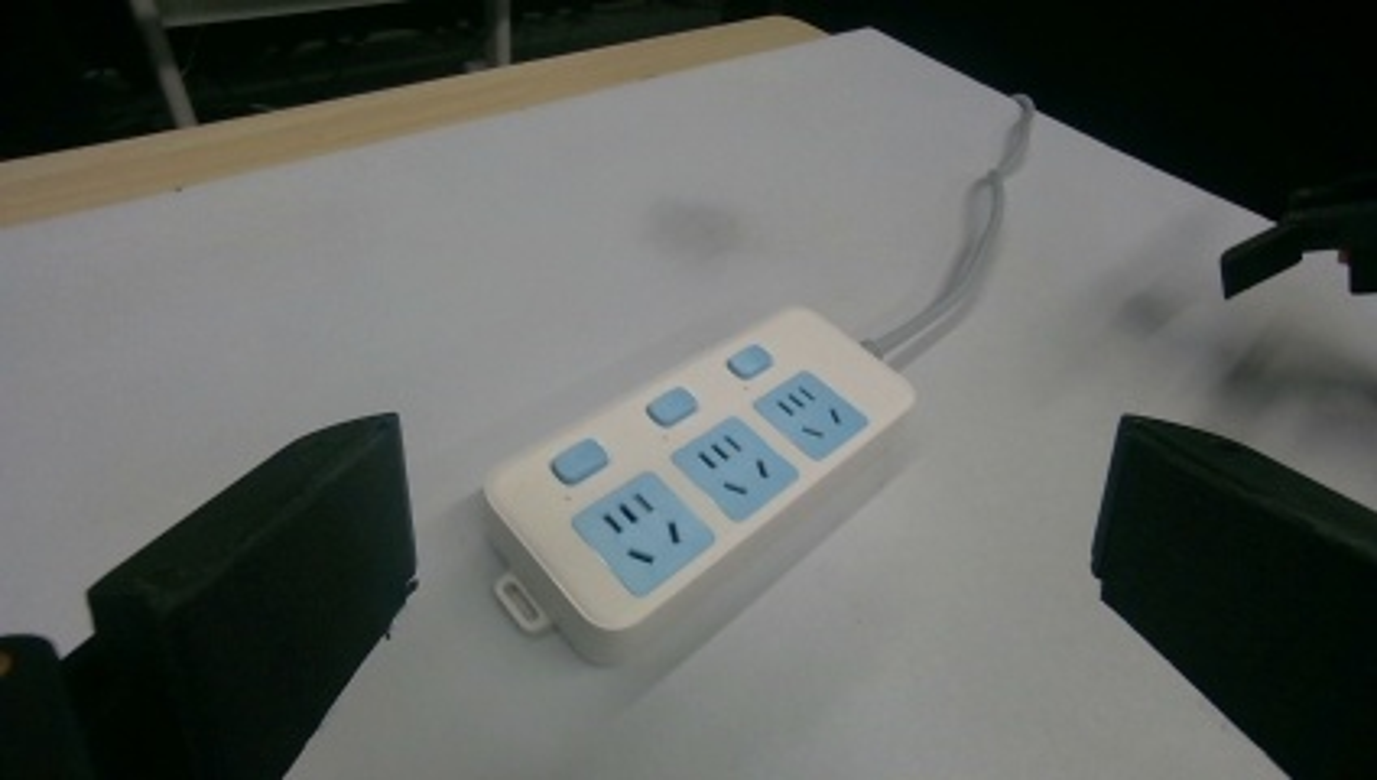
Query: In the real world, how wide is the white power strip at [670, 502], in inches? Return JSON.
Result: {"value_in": 3.3}
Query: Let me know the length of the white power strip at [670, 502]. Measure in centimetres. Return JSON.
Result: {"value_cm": 17.5}
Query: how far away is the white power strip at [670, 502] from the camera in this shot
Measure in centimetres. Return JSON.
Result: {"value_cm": 23.2}
